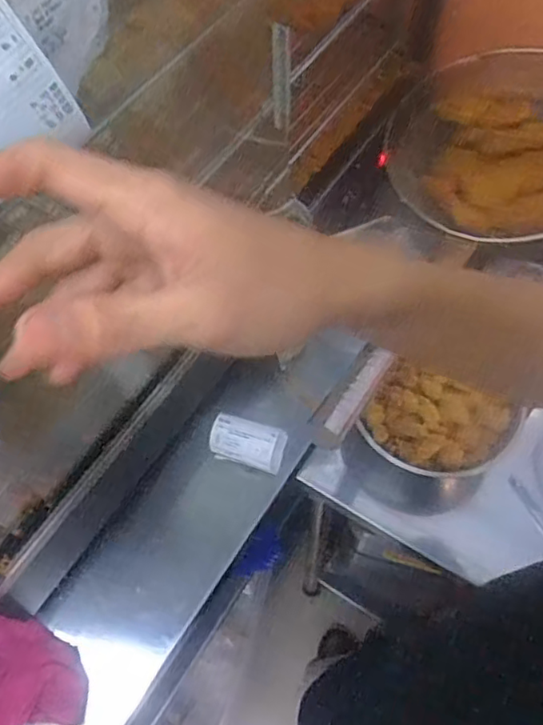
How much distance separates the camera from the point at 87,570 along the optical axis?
29.09 inches

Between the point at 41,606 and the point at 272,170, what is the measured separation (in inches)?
25.06

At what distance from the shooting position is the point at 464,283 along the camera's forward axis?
0.302 meters

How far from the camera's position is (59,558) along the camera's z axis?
0.729 metres

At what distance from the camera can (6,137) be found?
28.9 centimetres

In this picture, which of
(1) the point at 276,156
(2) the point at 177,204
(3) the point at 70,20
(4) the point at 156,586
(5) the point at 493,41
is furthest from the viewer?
(5) the point at 493,41

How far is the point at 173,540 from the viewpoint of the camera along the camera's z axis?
0.766 metres

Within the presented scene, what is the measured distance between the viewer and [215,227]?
22.8 centimetres

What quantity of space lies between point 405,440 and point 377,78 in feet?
1.668

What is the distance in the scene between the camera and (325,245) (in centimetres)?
26.4

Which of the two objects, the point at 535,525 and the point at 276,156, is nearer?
the point at 535,525

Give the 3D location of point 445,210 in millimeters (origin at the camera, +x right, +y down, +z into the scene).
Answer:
(236, -205, 838)

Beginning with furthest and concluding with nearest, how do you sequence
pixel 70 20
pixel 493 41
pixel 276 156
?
pixel 493 41 > pixel 276 156 > pixel 70 20

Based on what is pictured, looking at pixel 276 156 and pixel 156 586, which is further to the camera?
pixel 276 156

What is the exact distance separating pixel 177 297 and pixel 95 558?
62.3 cm

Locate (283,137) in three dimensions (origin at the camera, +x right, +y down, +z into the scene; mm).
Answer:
(15, -297, 816)

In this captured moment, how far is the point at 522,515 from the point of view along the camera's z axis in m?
0.742

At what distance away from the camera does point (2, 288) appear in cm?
25.2

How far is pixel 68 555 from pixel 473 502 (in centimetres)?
50.0

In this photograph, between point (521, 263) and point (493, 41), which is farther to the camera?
point (493, 41)

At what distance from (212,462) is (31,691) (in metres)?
0.323

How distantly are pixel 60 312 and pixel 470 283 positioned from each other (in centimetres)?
19.9

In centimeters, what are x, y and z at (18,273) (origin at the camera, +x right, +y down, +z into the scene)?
(-10.4, -3.6, 25.0)
